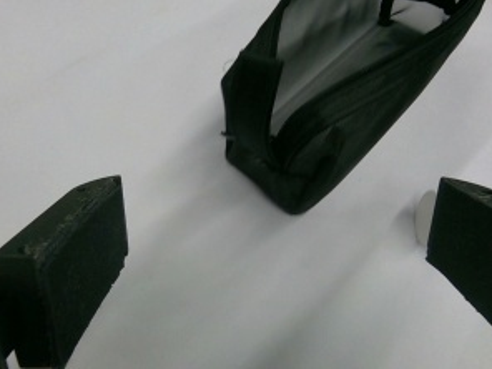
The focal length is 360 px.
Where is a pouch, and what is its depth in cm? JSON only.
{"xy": [361, 32], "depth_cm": 27.8}
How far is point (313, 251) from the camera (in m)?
0.184
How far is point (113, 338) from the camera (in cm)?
16.0
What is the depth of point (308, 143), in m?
0.155
